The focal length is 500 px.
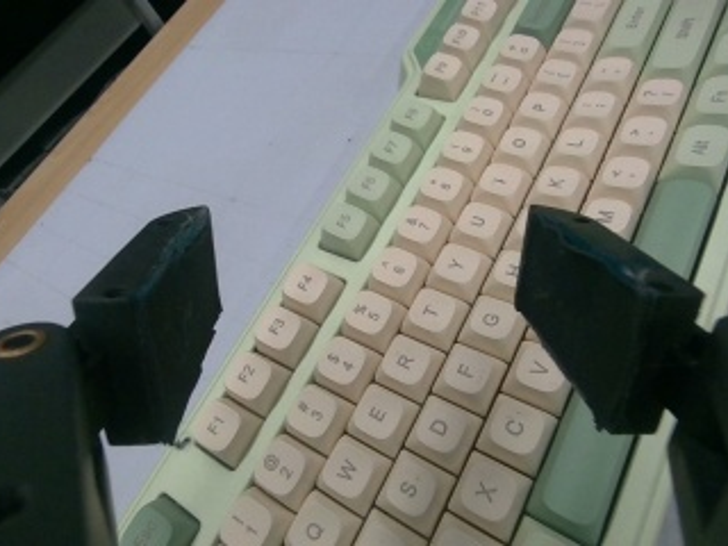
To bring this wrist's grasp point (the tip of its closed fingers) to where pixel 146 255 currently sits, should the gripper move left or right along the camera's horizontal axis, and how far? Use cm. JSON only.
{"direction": "left", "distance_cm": 3.8}

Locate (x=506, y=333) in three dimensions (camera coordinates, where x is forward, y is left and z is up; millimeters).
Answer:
(153, -43, -19)

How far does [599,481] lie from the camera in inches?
5.05

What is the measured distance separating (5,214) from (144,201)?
0.174 m

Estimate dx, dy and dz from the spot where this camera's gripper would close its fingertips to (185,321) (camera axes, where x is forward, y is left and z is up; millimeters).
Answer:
(-19, 33, -13)

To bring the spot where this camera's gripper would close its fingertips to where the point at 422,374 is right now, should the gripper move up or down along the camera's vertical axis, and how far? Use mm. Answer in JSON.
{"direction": "down", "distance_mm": 36}

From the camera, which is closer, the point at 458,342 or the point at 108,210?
the point at 458,342

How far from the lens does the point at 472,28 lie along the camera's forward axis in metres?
0.222

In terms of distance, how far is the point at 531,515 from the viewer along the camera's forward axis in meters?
0.131

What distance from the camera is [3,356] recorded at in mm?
68

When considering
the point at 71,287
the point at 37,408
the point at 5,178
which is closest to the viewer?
the point at 37,408

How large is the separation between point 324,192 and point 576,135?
0.122m

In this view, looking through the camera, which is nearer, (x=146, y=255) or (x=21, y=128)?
(x=146, y=255)

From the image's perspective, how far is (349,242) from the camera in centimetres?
18.4

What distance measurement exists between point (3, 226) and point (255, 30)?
0.247 metres

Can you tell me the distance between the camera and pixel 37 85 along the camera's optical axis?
1.399 meters

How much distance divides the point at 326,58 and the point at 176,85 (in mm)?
123

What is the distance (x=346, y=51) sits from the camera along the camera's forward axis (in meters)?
0.313

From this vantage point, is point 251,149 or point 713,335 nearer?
point 713,335

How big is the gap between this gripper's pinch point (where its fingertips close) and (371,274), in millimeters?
67

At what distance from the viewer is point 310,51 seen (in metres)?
0.326

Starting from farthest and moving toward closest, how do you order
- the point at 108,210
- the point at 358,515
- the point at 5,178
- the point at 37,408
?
the point at 5,178, the point at 108,210, the point at 358,515, the point at 37,408

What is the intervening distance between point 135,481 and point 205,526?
6.7cm

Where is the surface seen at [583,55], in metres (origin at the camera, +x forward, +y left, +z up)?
(0.203, -0.089, 0.088)

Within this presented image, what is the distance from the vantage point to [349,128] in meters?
0.273

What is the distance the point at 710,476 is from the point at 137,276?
0.088 meters

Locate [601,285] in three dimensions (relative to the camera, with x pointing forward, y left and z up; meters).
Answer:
(0.084, -0.040, -0.002)
